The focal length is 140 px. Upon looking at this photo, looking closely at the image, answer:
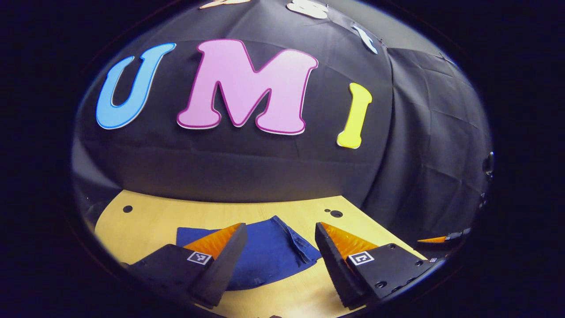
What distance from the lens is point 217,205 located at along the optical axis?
443mm

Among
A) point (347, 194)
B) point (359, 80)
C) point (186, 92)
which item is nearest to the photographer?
point (186, 92)

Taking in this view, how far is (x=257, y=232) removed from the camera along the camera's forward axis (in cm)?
34.9

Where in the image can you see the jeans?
[265,254]

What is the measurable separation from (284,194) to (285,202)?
1.77 inches

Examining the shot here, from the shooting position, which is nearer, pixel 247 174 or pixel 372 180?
pixel 247 174

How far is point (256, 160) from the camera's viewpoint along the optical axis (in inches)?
16.06

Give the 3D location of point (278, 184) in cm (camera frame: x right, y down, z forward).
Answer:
(-1.0, 8.9, 47.8)

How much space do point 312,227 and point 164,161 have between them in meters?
0.521

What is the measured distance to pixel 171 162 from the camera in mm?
330

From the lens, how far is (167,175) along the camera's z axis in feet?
1.136

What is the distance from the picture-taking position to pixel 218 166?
0.384 m

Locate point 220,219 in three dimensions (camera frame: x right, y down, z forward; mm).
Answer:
(-193, 206, 381)

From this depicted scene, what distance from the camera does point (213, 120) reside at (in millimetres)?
308

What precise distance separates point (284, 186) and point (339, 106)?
1.177ft

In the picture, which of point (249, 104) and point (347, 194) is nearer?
point (249, 104)

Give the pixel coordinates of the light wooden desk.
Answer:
(150,216)

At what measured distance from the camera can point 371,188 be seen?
67.1 centimetres

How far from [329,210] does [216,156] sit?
18.04 inches
